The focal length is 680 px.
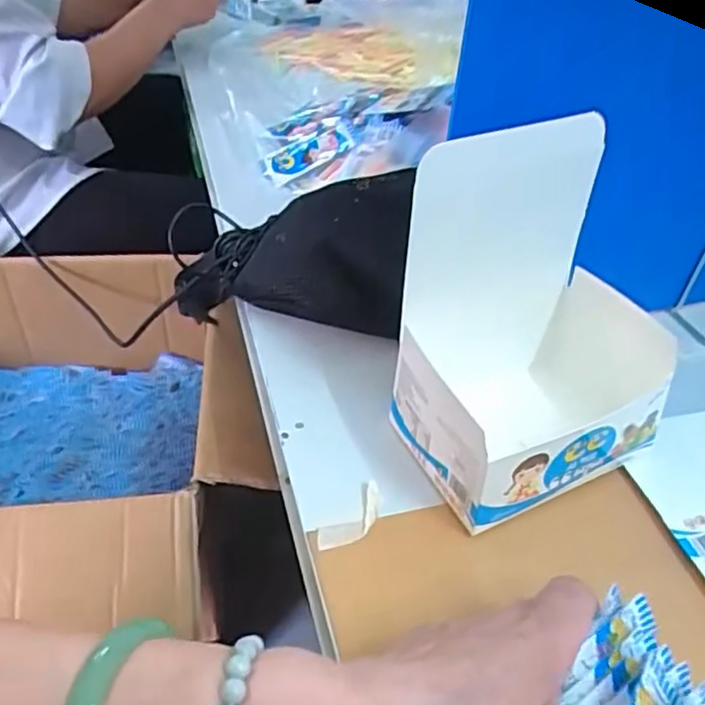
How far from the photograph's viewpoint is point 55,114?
799 mm

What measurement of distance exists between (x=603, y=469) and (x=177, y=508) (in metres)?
0.320

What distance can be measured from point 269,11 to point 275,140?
1.563ft

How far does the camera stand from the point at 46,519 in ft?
1.723

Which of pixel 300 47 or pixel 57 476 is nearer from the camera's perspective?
pixel 57 476

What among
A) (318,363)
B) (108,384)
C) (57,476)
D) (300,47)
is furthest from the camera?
(300,47)

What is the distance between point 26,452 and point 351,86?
62.4 cm

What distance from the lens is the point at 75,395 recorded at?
0.850m

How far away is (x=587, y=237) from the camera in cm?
52.5

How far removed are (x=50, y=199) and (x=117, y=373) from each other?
252mm

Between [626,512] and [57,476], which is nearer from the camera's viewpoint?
[626,512]

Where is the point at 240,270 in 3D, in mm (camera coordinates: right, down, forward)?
(-90, -66, 545)

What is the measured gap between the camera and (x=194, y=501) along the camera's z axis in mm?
541

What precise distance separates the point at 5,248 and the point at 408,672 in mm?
785

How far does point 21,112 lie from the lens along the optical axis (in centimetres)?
78.8

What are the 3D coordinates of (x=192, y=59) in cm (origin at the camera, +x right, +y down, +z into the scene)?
(-24.2, -44.2, 102.2)

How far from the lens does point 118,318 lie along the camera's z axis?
0.825 metres

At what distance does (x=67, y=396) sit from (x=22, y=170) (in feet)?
1.012

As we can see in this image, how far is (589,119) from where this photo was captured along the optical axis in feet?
1.307

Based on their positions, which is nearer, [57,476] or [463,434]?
[463,434]

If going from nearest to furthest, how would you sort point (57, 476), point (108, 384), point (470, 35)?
point (470, 35)
point (57, 476)
point (108, 384)

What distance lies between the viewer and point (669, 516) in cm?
41.4

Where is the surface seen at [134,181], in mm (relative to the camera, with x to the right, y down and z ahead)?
(-295, -231, 915)
